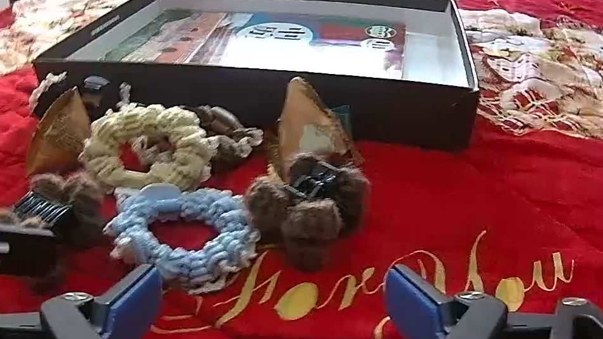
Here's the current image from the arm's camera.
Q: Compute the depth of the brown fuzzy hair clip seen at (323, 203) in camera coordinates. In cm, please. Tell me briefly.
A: It's about 19.9 cm away.
